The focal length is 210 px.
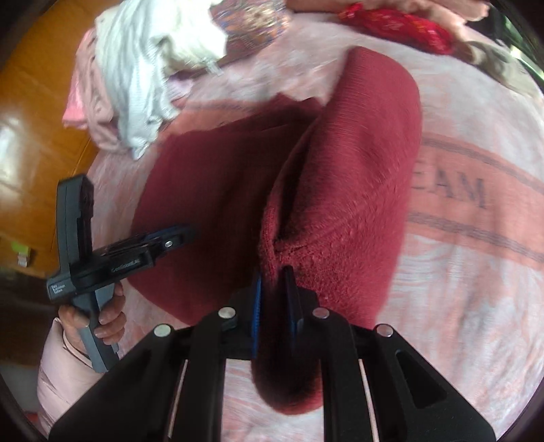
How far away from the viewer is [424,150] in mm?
193

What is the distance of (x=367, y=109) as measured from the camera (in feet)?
0.466

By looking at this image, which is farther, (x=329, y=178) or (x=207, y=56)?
(x=207, y=56)

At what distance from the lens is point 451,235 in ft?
0.519

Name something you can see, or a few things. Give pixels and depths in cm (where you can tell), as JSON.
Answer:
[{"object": "blanket", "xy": [476, 272]}, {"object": "red cloth", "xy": [401, 20]}, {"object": "white garment", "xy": [142, 68], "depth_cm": 25.3}]

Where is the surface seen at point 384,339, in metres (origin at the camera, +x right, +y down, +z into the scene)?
(0.040, 0.042, 0.059)

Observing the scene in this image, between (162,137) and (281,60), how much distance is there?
0.309 meters

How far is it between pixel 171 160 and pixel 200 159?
0.214 ft

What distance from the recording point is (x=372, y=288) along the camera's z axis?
0.135m

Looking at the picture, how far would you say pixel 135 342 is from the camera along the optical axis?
26.1 centimetres

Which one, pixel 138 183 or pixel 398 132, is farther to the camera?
pixel 138 183

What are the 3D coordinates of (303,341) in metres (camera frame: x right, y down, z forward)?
(0.011, 0.043, 0.066)

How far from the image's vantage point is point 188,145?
0.963 feet

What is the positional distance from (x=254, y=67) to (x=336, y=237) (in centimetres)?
42.2

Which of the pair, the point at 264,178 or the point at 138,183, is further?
the point at 138,183

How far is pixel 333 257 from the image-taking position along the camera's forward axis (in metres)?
0.124

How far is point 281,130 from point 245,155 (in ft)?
0.179

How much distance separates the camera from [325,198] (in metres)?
0.127
